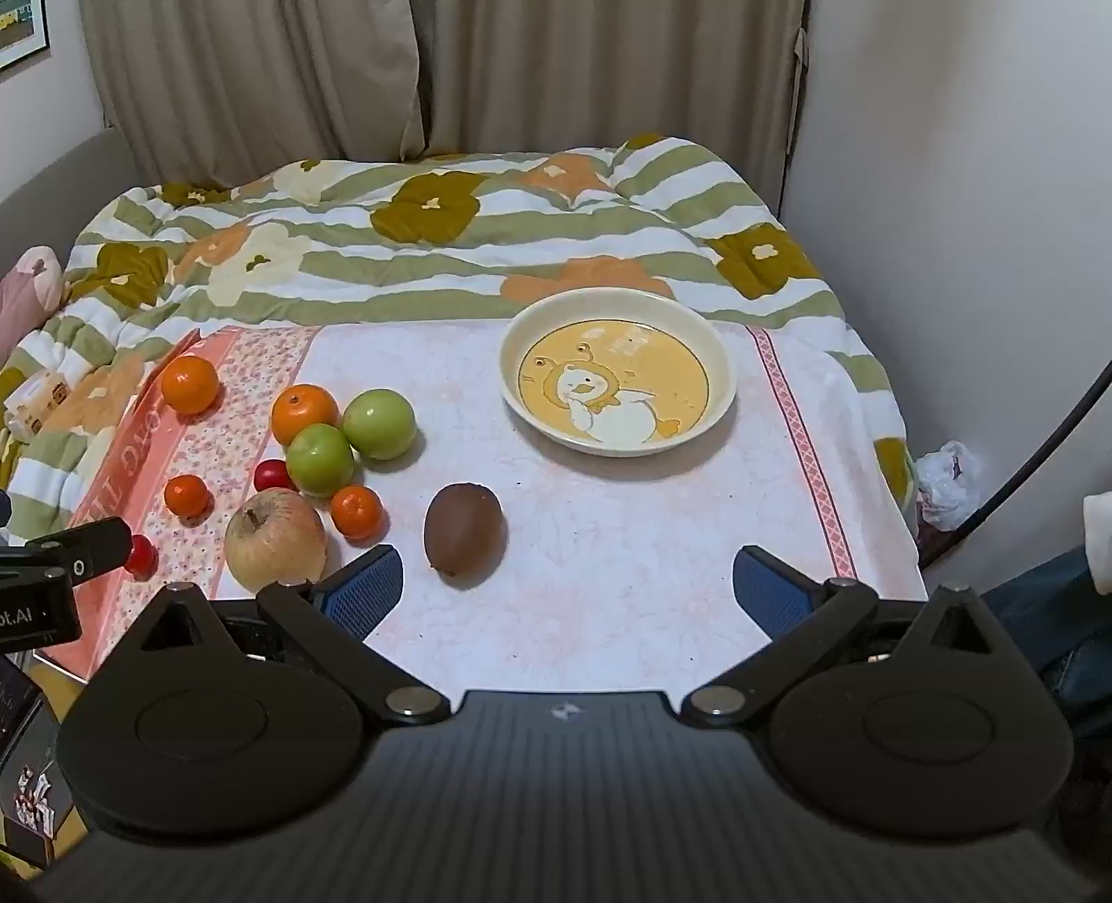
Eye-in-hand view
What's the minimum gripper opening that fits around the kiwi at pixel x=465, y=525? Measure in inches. 2.0
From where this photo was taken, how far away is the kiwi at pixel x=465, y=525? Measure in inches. 12.7
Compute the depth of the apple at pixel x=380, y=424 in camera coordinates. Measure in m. 0.365
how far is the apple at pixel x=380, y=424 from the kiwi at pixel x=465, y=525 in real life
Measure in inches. 4.1
